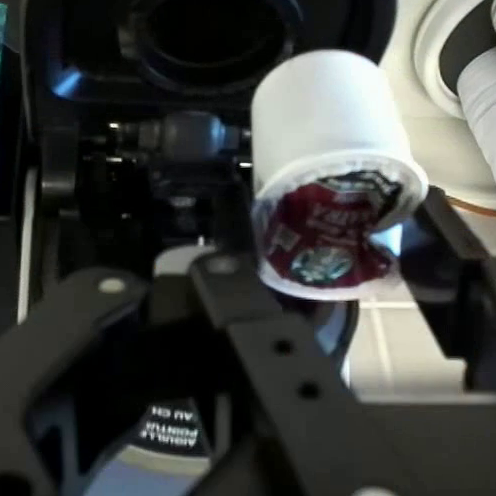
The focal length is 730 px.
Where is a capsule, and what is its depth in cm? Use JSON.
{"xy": [336, 171], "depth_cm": 15.7}
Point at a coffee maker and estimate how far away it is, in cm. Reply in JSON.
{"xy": [207, 19], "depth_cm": 23.9}
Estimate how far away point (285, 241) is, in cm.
17.1
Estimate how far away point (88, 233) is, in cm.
26.3
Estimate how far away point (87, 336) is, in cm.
10.6
